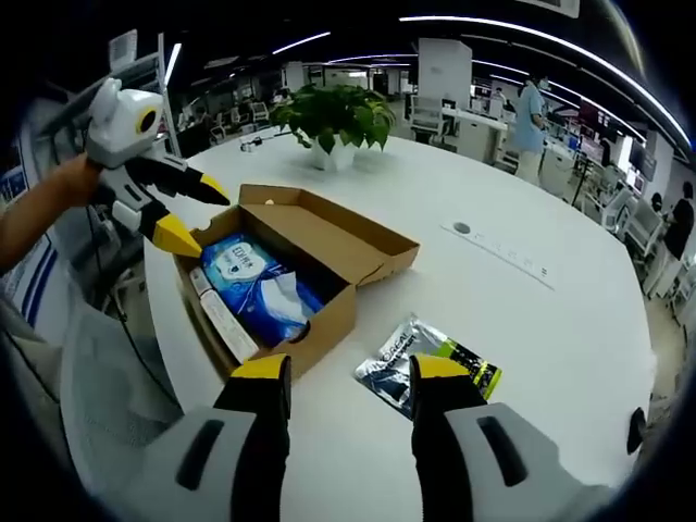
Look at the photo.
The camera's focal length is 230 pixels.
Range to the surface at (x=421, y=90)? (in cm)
420.6 centimeters, roughly.
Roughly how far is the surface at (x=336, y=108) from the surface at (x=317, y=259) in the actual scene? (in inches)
Close to 19.0 inches.
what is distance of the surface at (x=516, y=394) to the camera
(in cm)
It's 19.8 centimeters away.
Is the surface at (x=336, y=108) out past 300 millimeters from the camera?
Yes.
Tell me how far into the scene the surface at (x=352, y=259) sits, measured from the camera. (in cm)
31.2 centimeters.
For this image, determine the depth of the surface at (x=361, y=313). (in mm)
317 millimeters.
